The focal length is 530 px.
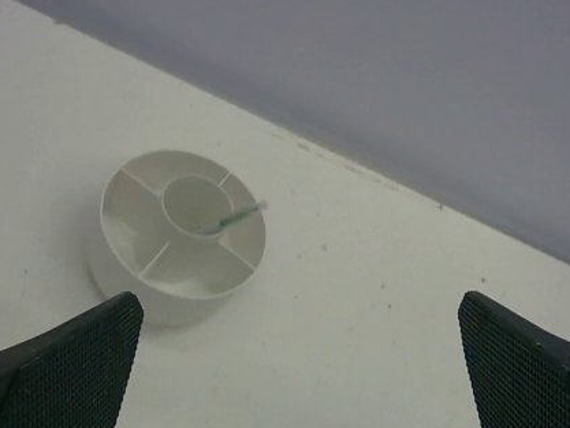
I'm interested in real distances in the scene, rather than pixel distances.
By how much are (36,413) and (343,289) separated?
1.794ft

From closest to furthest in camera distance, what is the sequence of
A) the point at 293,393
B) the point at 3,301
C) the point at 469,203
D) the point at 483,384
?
the point at 483,384, the point at 3,301, the point at 293,393, the point at 469,203

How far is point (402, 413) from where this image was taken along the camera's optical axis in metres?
0.575

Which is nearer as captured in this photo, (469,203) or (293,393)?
(293,393)

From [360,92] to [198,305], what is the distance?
14.79 inches

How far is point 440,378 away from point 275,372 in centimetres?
22.0

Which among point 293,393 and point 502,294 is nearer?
point 293,393

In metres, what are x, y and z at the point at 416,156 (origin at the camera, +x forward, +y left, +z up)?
(0.771, -0.192, 0.083)

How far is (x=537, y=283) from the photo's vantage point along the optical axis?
0.805 metres

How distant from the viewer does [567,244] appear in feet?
2.877

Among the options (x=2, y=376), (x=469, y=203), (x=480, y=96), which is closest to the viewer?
(x=2, y=376)

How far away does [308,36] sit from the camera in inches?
25.23

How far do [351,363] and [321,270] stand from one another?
0.115 m

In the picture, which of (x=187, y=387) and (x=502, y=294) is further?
(x=502, y=294)

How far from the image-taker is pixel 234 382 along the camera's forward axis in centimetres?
51.2

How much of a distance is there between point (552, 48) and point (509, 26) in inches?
2.43

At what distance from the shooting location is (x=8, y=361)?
9.9 centimetres

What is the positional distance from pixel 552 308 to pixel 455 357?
0.813 ft

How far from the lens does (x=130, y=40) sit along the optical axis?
67.8 cm

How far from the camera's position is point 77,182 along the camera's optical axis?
55.0 centimetres

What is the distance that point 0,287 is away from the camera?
0.467 meters

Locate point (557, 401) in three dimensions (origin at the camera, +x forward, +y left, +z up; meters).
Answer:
(0.089, -0.048, -0.033)

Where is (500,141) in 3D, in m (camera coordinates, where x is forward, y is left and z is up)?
(0.726, -0.301, 0.101)
